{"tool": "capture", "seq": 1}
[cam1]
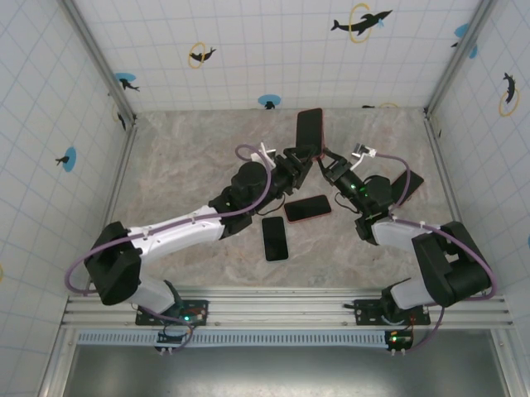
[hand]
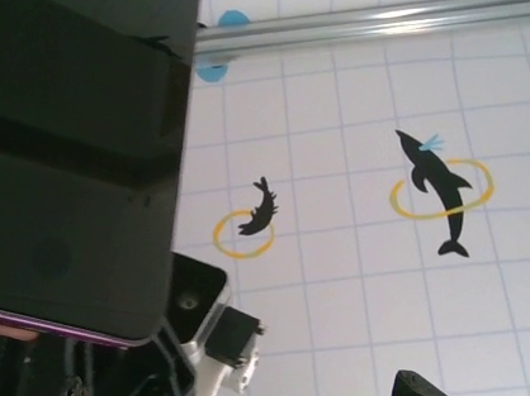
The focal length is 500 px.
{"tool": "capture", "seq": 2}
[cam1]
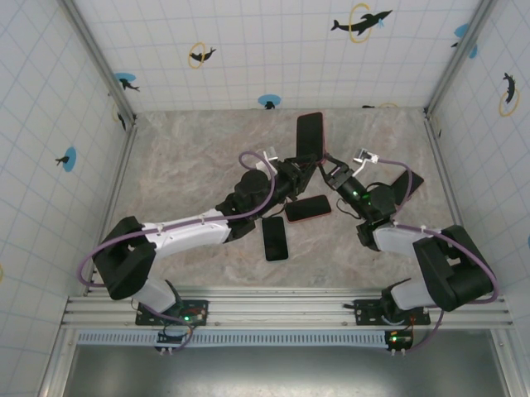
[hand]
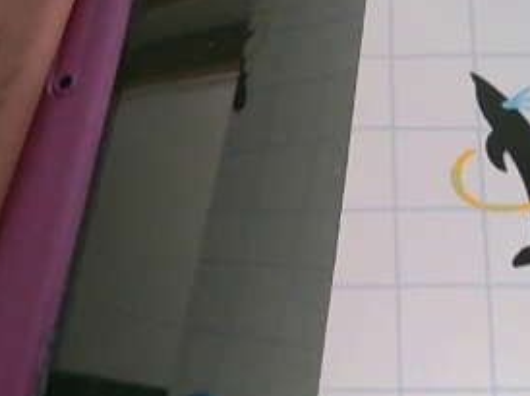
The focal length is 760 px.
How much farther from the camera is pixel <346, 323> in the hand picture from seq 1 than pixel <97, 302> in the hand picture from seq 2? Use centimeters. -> 56.0
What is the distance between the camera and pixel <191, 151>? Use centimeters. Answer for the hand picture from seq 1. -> 70.1
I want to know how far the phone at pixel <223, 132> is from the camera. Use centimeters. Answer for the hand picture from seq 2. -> 7.7
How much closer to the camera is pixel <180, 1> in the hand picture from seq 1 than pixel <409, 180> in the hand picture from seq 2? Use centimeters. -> 53.1
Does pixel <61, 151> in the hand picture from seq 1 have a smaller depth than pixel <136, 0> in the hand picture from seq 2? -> No.
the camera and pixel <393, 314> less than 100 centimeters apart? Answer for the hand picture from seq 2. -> Yes.
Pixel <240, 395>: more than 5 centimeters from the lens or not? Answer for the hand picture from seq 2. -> Yes.
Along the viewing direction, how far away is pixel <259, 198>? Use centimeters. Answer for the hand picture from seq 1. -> 67.6
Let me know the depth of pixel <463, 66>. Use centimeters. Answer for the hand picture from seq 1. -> 73.1
